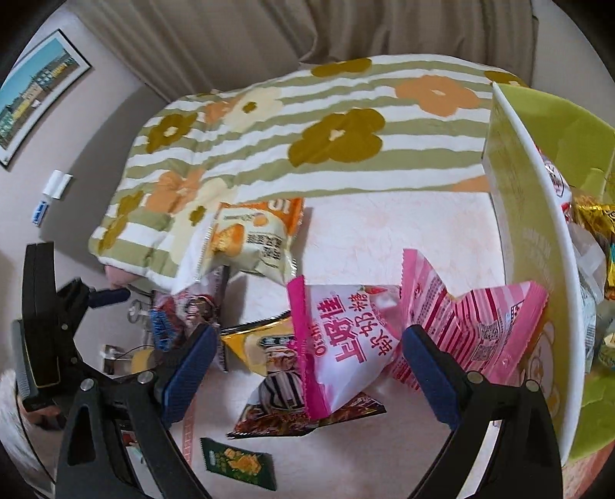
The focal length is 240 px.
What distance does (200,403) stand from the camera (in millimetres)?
233

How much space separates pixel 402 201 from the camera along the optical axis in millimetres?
251

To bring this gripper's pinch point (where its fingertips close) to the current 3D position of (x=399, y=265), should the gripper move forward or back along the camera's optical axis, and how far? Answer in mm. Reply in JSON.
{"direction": "forward", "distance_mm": 94}

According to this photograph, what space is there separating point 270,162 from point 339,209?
43.0 centimetres

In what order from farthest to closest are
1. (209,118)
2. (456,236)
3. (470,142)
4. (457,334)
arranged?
(209,118)
(470,142)
(456,236)
(457,334)

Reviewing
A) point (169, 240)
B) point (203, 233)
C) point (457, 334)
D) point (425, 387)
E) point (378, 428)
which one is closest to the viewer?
point (425, 387)

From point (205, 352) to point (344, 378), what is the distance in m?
0.085

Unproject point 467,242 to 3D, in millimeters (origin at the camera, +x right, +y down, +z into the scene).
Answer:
(164, -20, 206)

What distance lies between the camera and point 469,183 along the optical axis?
1.346 feet

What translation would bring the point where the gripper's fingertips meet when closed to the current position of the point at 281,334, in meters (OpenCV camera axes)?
(-0.021, 0.014, 0.031)

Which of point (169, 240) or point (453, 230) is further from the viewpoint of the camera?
point (169, 240)

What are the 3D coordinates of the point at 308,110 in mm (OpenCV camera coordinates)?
(-5, -527, 698)

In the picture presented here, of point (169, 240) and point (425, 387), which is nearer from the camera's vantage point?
point (425, 387)

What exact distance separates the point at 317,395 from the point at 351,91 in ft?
2.942

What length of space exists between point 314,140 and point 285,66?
0.822 metres

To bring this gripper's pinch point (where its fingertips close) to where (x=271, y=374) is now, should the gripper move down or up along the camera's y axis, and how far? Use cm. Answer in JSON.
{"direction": "down", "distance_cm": 3.6}

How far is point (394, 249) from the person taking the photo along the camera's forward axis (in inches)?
9.12

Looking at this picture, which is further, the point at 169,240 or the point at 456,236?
the point at 169,240

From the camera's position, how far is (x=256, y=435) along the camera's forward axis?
0.136 metres

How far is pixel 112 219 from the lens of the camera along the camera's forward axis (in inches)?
29.80

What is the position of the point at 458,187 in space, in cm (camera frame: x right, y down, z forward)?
(32.2, -16.1, 41.7)

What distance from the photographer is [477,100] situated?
483 mm

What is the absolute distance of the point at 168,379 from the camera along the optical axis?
64 millimetres

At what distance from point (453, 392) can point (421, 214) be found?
214 mm

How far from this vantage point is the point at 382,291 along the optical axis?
172 mm

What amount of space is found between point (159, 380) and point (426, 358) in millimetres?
103

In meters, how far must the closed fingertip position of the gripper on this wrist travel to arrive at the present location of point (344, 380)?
0.042
